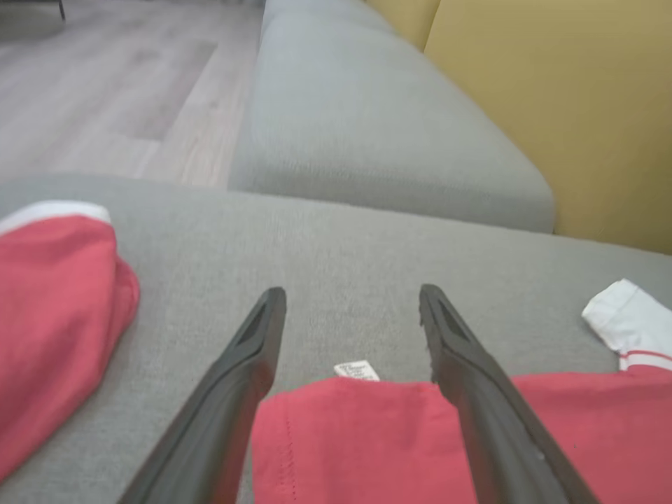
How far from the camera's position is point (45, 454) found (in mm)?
150

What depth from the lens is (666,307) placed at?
12.68 inches

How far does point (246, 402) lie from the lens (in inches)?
2.87

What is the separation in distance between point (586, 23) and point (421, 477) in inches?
33.29

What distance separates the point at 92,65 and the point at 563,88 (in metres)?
1.677

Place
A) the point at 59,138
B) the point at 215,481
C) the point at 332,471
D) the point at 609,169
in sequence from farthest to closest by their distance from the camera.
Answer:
the point at 59,138, the point at 609,169, the point at 332,471, the point at 215,481

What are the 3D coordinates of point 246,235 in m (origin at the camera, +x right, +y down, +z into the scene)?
(-0.074, -0.013, 0.288)

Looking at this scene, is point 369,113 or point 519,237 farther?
point 369,113

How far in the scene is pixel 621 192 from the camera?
0.540m

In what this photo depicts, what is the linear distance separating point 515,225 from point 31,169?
1.122m

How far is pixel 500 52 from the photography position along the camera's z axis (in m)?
0.871

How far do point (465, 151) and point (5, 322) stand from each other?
602 millimetres

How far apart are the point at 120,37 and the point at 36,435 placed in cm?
216.4

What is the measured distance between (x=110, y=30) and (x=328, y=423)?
2.339 meters

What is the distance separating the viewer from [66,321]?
0.166 m

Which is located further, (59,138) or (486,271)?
(59,138)

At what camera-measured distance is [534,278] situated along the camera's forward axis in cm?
31.2

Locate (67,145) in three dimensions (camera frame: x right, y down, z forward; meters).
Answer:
(-0.754, -0.301, 0.978)

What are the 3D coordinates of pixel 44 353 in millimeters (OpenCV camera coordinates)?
(-133, 46, 154)

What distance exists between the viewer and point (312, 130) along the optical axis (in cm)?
52.3

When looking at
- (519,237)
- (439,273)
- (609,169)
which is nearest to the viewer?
(439,273)

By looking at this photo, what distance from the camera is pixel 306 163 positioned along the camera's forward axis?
48.7 cm

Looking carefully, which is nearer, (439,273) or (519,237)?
(439,273)
